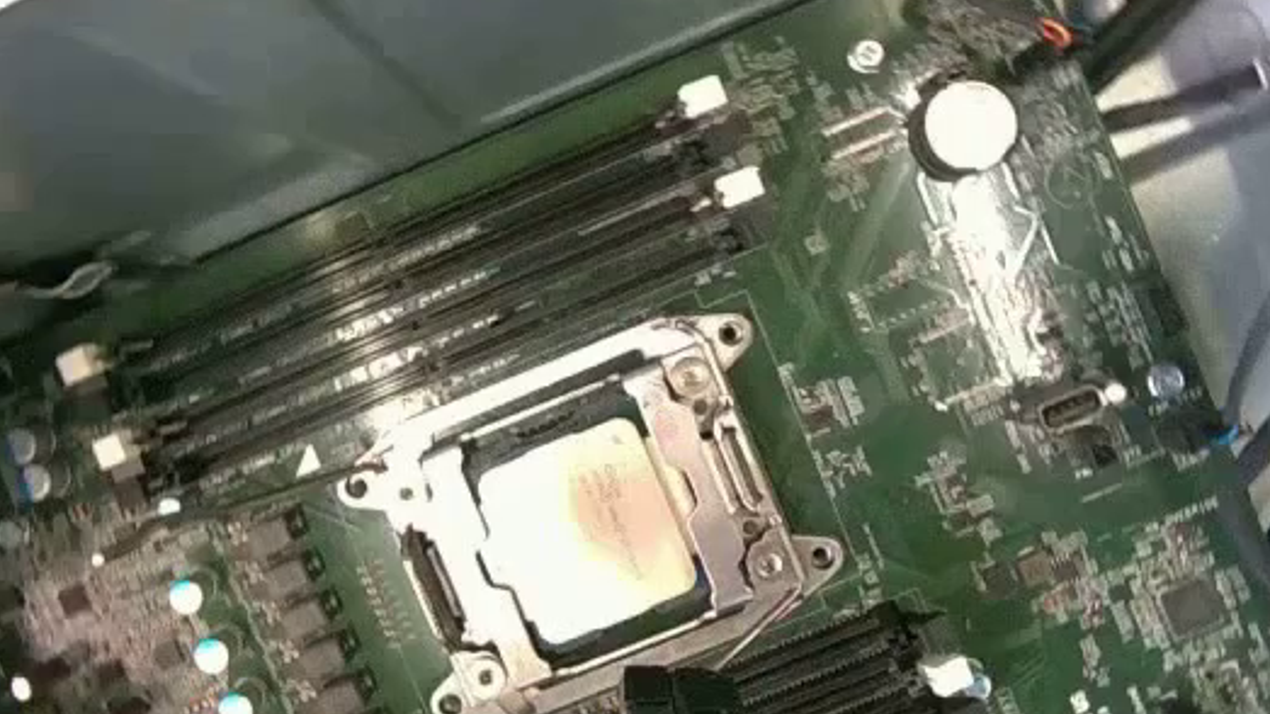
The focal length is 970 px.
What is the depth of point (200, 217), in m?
0.204
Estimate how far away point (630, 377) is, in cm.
21.9
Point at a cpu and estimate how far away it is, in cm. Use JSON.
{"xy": [588, 535], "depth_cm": 21.9}
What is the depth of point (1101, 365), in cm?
22.2
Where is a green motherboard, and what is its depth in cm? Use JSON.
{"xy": [982, 353], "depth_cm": 22.3}
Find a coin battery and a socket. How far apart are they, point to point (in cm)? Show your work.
Coin battery: at (962, 125), depth ≈ 21.5 cm
Socket: at (545, 397), depth ≈ 22.4 cm
Offset in the image plane ≈ 11.2 cm
Depth offset = 22.4 − 21.5 = 0.9 cm
Total distance = √(offset in the image plane² + depth offset²) = √(11.2² + 0.9²) = 11.2 cm
